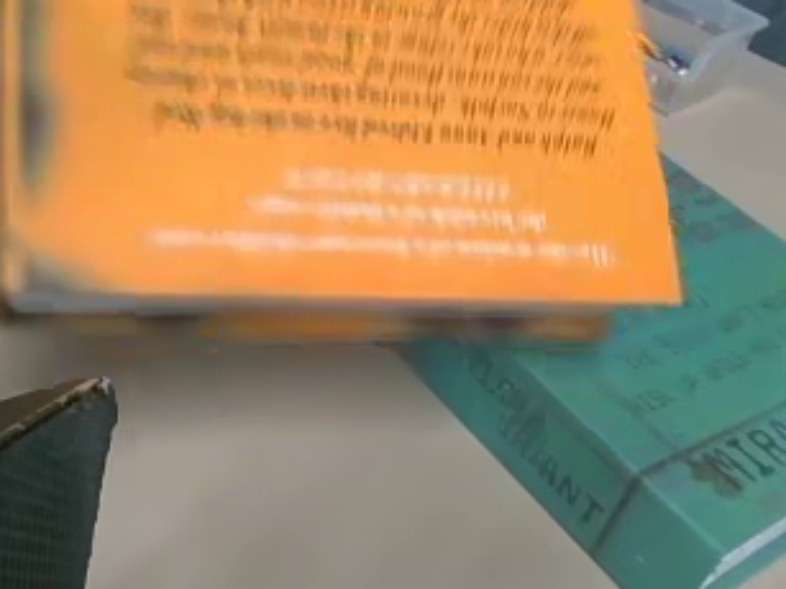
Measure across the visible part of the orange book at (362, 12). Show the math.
Real span: about 15.3 cm
Edge pixels: (3, 12), (633, 12)
Span in the image = 633 - 3 = 630 px
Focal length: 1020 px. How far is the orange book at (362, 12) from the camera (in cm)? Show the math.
Depth = focal length * real span / span in the image = 1020 * 15.3 / 630 = 24.8 cm
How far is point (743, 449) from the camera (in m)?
0.27
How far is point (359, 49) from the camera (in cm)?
23.1
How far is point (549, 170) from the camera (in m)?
0.24
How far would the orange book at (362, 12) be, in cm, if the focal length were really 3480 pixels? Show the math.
Depth = focal length * real span / span in the image = 3480 * 15.3 / 630 = 84.5 cm
